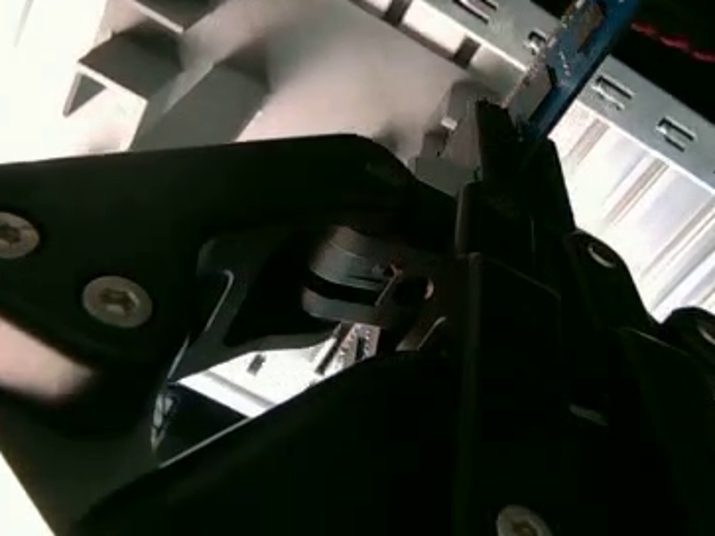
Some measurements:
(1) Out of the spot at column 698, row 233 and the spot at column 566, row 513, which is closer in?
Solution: the spot at column 566, row 513
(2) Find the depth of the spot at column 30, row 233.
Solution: 8.3cm
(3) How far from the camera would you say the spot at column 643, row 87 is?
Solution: 20.0cm
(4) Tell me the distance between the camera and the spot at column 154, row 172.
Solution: 9.7cm
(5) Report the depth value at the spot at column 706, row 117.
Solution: 20.7cm
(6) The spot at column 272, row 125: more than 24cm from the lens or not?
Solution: yep
